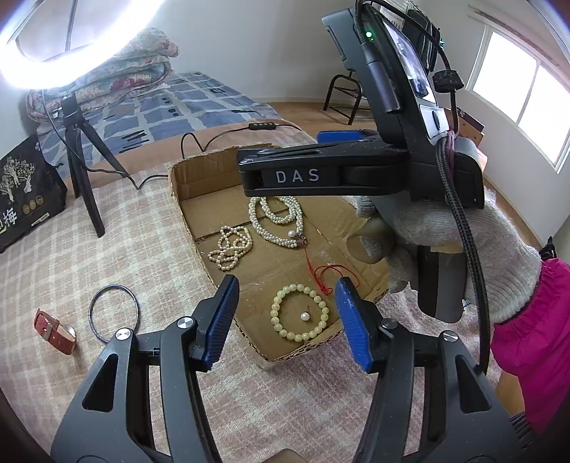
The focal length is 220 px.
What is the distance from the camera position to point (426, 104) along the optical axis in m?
0.072

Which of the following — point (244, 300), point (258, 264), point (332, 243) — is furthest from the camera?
point (332, 243)

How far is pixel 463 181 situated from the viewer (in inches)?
2.67

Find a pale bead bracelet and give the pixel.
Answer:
[299,313]

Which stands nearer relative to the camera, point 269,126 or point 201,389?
point 201,389

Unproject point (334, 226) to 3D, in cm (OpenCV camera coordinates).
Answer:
(6.3, 0.2, 27.7)

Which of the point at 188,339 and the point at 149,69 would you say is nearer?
the point at 188,339

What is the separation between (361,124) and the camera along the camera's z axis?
171.0 cm

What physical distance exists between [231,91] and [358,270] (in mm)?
877

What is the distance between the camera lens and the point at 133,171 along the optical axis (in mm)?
321

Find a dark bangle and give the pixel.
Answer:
(113,313)

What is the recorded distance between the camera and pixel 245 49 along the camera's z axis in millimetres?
1190

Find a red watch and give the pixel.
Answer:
(53, 331)

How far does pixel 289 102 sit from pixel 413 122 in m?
1.995

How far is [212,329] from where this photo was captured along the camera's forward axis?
0.075m

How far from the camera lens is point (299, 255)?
0.262 metres

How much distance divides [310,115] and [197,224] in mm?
1618

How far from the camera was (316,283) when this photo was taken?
0.772ft

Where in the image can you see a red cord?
(321,274)

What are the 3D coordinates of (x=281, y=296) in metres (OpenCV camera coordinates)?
(-0.004, 0.071, 0.213)
